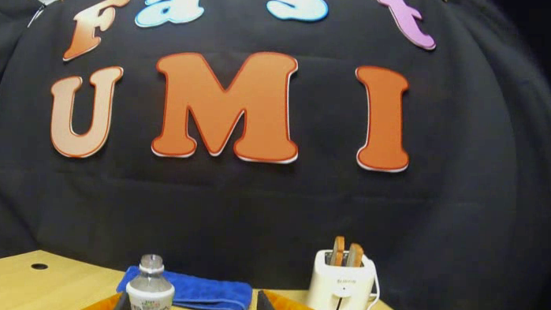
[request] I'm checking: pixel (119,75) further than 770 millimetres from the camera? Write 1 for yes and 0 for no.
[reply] 0
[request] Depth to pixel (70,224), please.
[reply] Approximately 520 millimetres.
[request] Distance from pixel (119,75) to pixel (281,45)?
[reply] Approximately 454 millimetres.
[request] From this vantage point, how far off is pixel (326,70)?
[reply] Approximately 598 millimetres.
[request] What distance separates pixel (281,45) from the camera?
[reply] Approximately 611 millimetres.
